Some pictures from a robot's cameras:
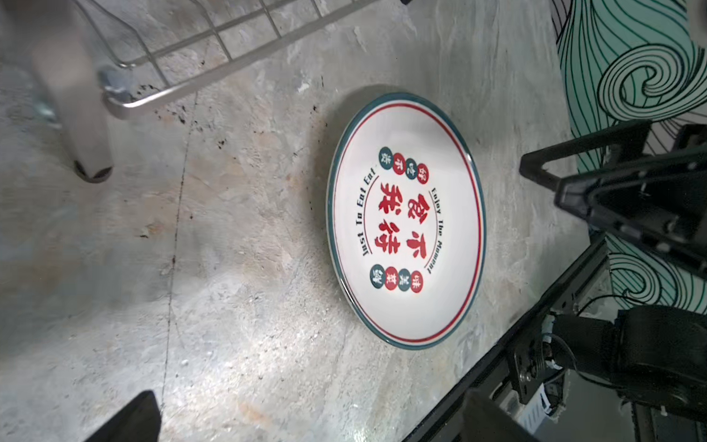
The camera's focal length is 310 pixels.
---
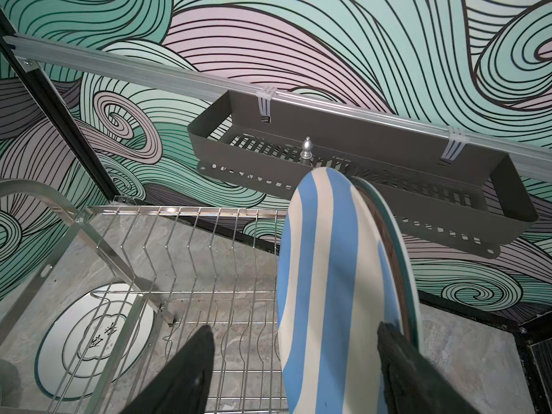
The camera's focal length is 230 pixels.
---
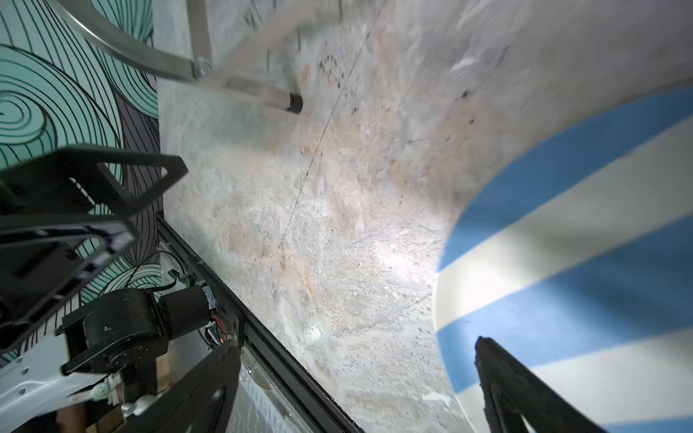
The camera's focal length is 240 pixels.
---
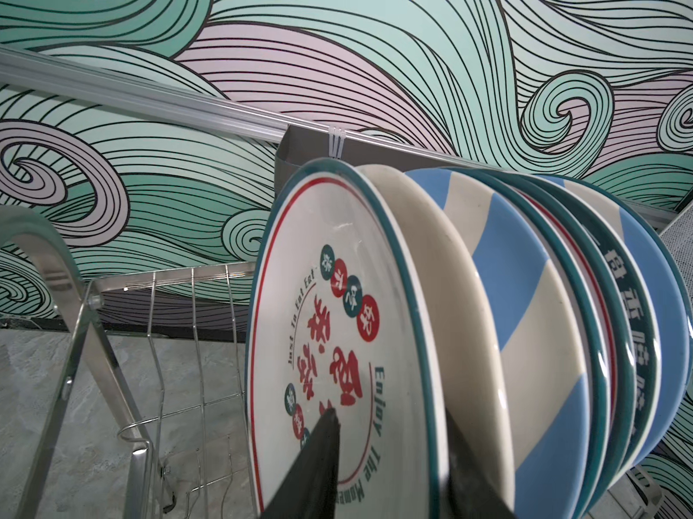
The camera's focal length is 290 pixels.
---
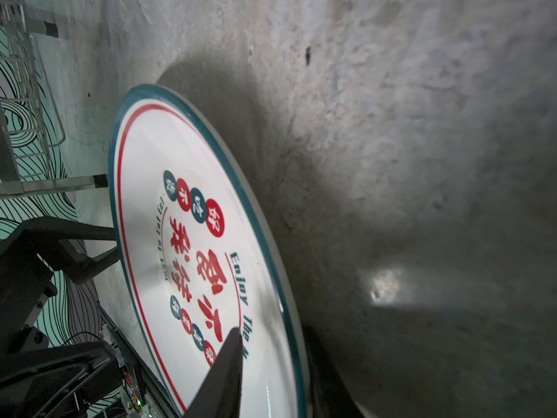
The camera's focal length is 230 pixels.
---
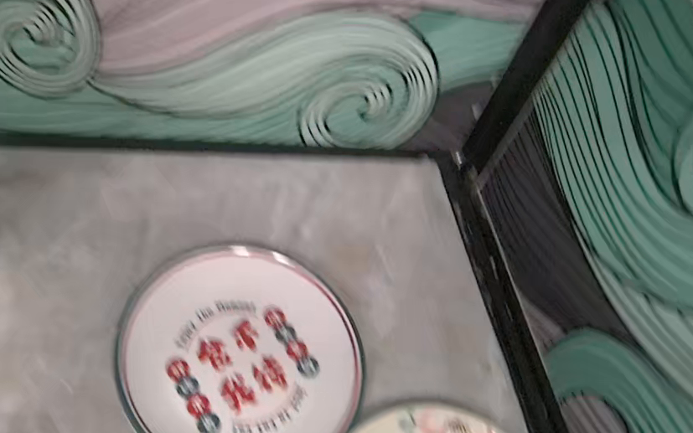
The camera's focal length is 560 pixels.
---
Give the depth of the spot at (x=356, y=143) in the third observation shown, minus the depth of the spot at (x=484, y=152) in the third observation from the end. -243 millimetres
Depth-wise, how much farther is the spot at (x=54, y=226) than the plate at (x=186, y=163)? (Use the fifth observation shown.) 69 millimetres
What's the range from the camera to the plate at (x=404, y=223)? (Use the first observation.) 297 millimetres
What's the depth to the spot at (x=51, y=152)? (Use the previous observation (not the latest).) 610 millimetres
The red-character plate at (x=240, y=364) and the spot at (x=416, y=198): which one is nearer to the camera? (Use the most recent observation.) The red-character plate at (x=240, y=364)
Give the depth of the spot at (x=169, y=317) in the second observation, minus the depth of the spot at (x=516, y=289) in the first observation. 91 millimetres
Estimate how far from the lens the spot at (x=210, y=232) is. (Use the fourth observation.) 510 millimetres
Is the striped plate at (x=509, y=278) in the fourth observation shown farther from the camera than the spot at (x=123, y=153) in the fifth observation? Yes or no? No
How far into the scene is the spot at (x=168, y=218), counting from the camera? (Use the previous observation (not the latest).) 153 millimetres
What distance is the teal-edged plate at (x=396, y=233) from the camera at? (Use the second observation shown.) 106 millimetres
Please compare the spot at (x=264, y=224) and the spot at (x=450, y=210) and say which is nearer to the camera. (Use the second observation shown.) The spot at (x=450, y=210)
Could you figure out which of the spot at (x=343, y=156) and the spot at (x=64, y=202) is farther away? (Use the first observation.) The spot at (x=343, y=156)
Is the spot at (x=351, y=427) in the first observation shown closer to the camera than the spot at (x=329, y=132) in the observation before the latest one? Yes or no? No
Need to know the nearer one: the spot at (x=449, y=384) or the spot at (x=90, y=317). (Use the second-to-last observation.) The spot at (x=449, y=384)
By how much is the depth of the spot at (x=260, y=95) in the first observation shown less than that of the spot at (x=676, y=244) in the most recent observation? 267 millimetres
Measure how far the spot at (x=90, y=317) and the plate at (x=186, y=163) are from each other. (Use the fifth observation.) 777 millimetres
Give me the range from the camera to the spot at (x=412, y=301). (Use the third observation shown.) 175 millimetres
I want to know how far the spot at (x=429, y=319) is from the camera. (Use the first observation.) 293 millimetres
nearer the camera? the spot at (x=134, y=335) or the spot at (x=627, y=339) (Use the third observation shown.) The spot at (x=627, y=339)
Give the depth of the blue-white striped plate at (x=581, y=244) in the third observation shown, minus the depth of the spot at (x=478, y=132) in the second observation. -187 millimetres
